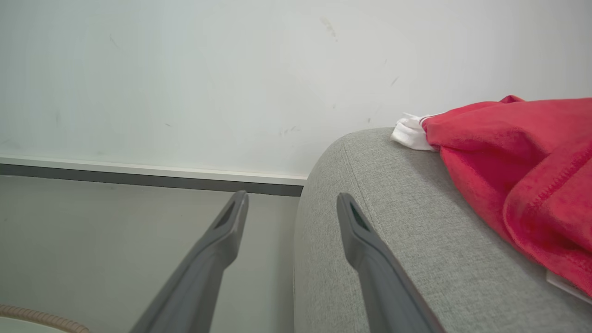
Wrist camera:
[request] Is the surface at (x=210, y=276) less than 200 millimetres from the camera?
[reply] yes
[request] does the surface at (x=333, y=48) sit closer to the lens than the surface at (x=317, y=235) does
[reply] no
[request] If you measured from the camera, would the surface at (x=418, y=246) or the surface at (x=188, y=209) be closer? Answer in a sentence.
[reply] Comparing the surface at (x=418, y=246) with the surface at (x=188, y=209), the nearer to the camera is the surface at (x=418, y=246).
